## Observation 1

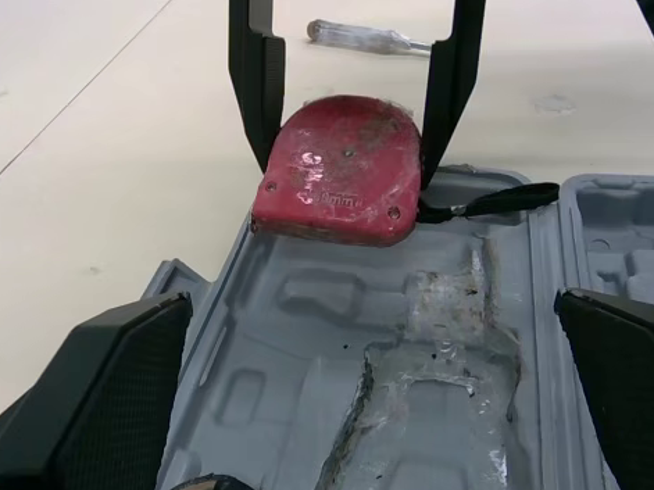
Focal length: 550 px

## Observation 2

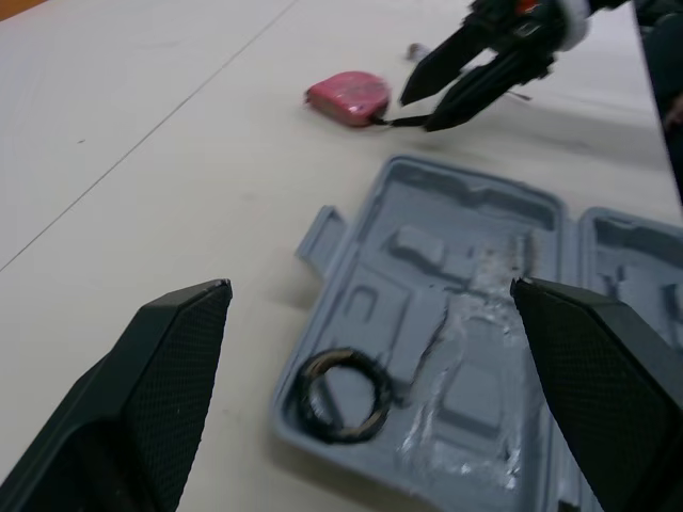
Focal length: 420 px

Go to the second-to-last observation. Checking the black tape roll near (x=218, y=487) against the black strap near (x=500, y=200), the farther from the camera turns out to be the black strap.
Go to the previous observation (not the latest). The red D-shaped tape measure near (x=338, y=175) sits 7.7 inches from the camera.
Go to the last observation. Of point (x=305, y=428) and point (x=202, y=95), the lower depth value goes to point (x=305, y=428).
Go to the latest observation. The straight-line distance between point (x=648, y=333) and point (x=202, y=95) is 15.9 inches.
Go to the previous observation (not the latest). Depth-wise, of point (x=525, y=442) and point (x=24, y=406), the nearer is point (x=24, y=406).
